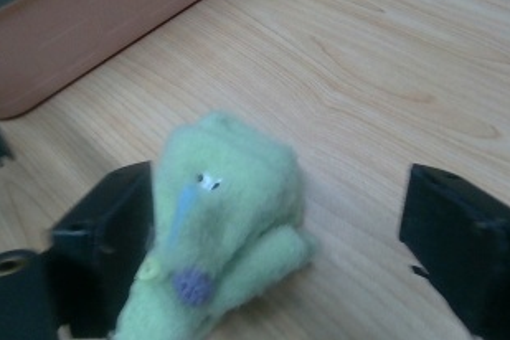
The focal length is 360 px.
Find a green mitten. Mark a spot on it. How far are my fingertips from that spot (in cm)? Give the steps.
Where the fingertips would meet: pixel (270, 190), depth ≈ 11.2 cm
Green mitten: pixel (228, 246), depth ≈ 15.5 cm
Forward = object depth - fingertip depth = 15.5 - 11.2 = 4.3 cm
Right of the fingertips ≈ -1.5 cm
Down from the fingertips ≈ 2.7 cm
Total distance = √(forward² + right² + down²) = √(4.3² + (-1.5)² + 2.7²) = 5.3 cm
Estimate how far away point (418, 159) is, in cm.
20.8
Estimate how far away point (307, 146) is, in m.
0.221
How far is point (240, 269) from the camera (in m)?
0.161
